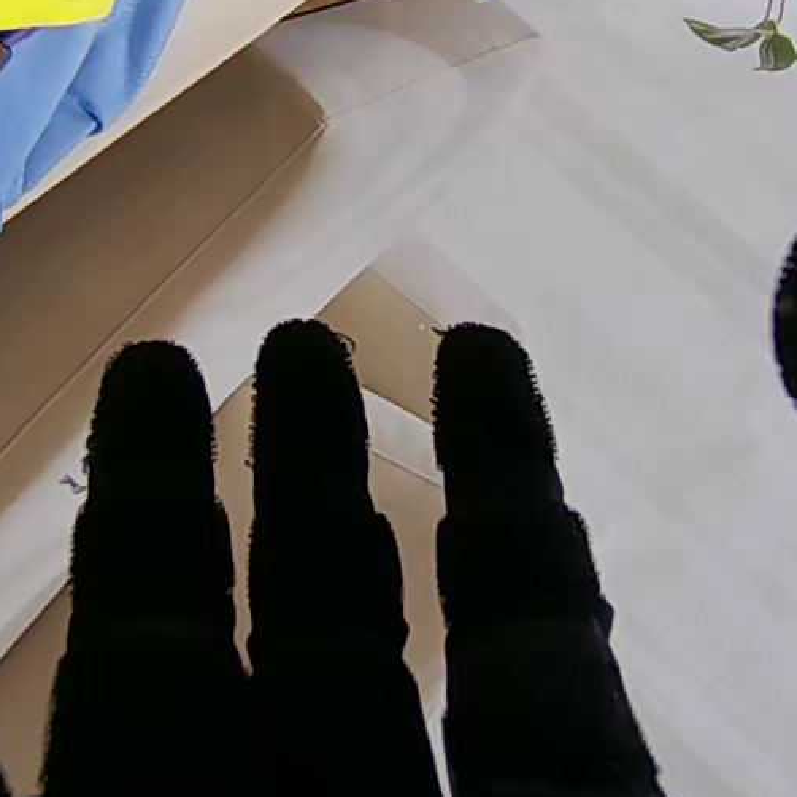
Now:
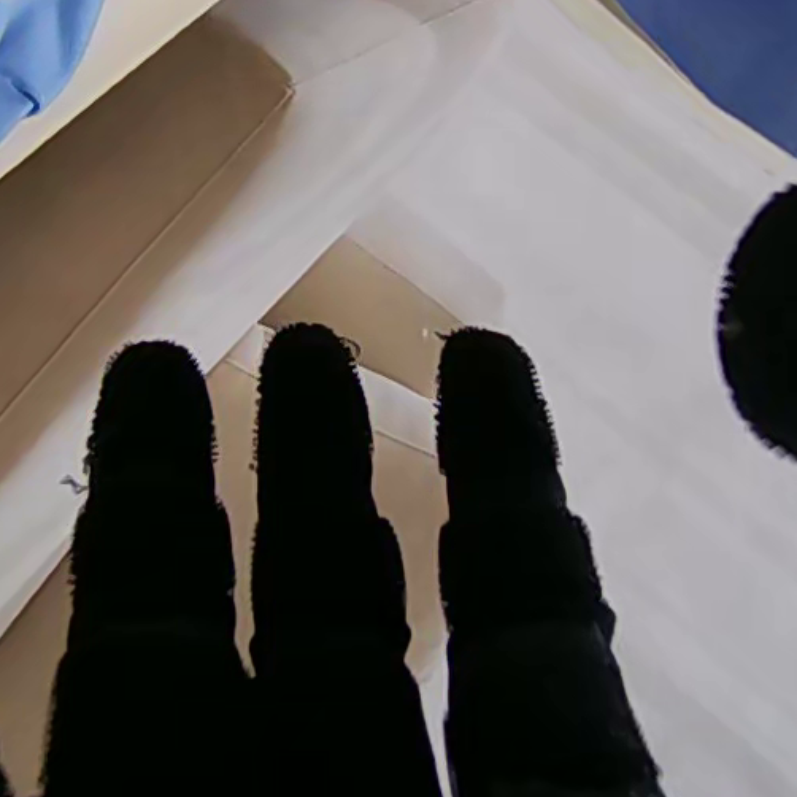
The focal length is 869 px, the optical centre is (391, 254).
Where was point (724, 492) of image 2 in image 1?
[730, 544]
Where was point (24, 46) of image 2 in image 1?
[95, 70]
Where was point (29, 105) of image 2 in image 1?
[92, 125]
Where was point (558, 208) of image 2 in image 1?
[577, 253]
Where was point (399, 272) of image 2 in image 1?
[421, 307]
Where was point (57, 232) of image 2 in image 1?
[93, 248]
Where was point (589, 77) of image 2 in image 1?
[613, 127]
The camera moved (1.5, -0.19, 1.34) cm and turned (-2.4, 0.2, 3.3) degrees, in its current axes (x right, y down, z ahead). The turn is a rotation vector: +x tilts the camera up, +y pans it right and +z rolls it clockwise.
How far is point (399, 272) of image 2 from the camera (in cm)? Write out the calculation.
Same point in image 1: (421, 307)
Lens distortion: small
Without the rotation = (421, 307) rotated by (2.4, -0.2, -3.3) degrees = (420, 269)
Parallax in x = 420 - 399 = 21 px
Pixels from centre = 420 - 391 = 29 px
Depth = (focal length * move right - pixels from centre * move ahead) / parallax = (869 * 1.5 - 29 * 1.34) / 21 = (1303.5 - 38.86) / 21 = 1264.64 / 21 = 60.2 cm
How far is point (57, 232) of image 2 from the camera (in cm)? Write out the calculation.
Same point in image 1: (93, 248)
Lens distortion: small
Without the rotation = (93, 248) rotated by (2.4, -0.2, -3.3) degrees = (88, 229)
Parallax in x = 88 - 57 = 31 px
Pixels from centre = 88 - 391 = -303 px
Depth = (focal length * move right - pixels from centre * move ahead) / parallax = (869 * 1.5 - (-303) * 1.34) / 31 = (1303.5 - (-406.02)) / 31 = 1709.52 / 31 = 55.1 cm
